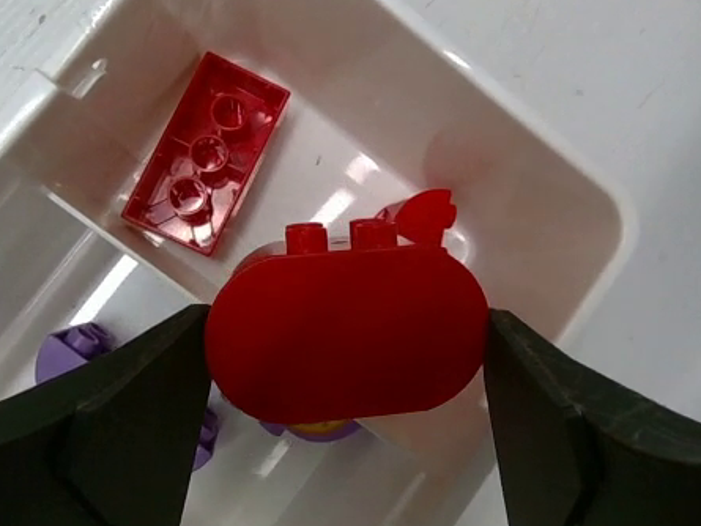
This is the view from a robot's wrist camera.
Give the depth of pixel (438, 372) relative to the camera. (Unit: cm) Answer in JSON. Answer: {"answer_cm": 13.5}
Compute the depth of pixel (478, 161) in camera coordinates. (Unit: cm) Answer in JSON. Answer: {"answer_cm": 19.0}
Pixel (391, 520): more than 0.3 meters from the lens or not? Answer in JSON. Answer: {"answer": false}
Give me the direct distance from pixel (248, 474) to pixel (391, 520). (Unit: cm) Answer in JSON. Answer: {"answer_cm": 8.3}
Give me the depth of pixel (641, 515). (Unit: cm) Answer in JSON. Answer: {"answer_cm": 6.2}
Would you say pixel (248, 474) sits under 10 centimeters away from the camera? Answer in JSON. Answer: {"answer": false}
